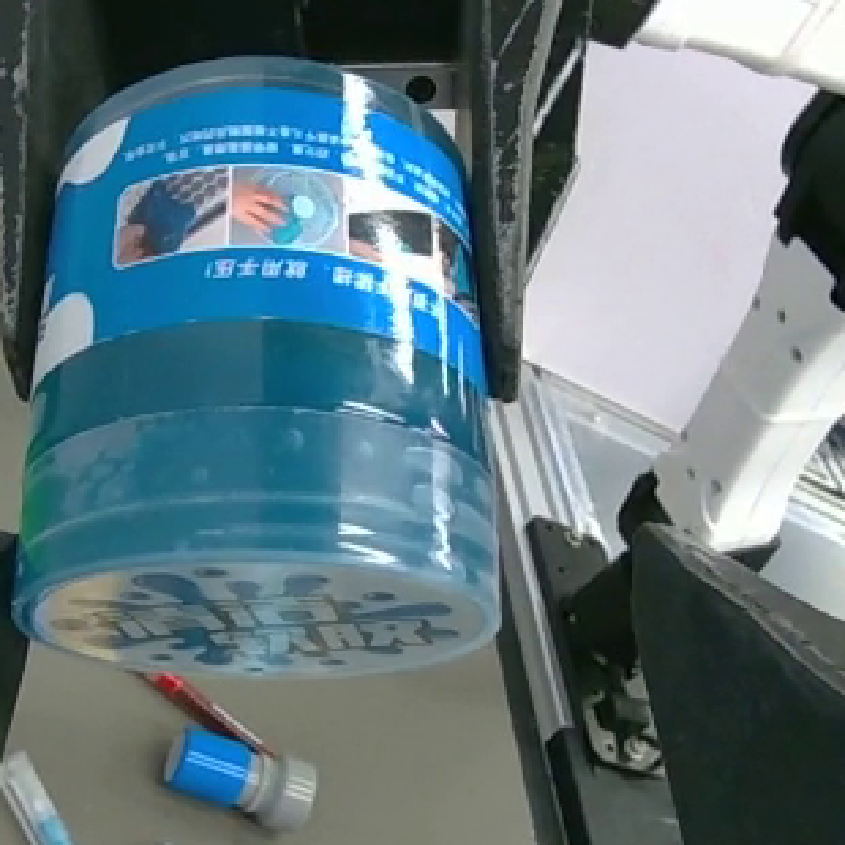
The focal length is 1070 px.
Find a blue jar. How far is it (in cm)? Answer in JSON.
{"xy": [260, 475], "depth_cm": 11.6}
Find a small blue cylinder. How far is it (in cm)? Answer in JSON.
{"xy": [205, 767], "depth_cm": 46.6}
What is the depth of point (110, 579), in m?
0.120
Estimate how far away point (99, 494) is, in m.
0.121
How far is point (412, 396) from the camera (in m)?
0.126
